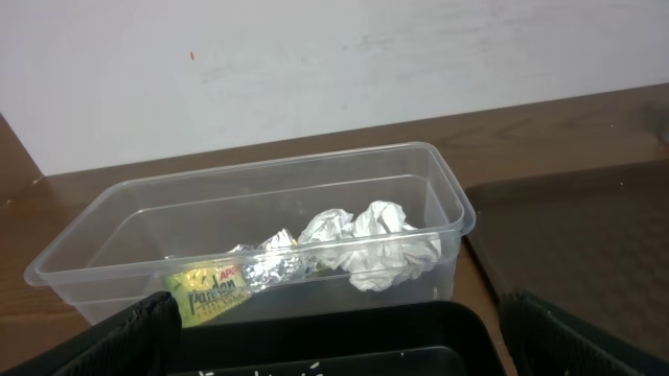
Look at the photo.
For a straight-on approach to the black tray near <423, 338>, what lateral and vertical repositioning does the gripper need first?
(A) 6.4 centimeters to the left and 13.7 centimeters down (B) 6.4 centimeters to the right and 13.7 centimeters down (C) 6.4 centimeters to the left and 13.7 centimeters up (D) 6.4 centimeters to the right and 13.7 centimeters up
(B)
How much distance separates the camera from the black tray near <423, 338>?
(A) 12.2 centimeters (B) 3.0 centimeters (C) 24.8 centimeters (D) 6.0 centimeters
(C)
